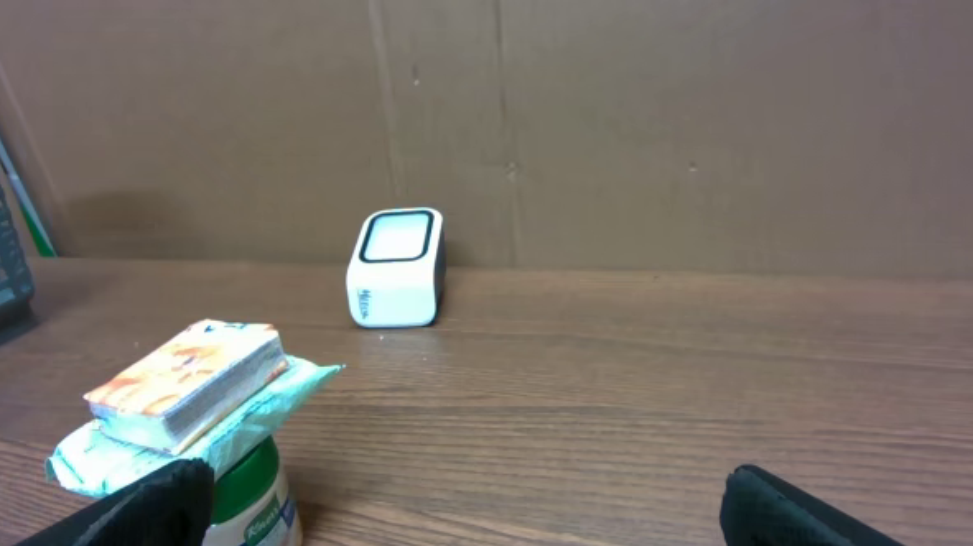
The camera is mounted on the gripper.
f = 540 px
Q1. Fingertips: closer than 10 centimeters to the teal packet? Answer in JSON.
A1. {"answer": false}

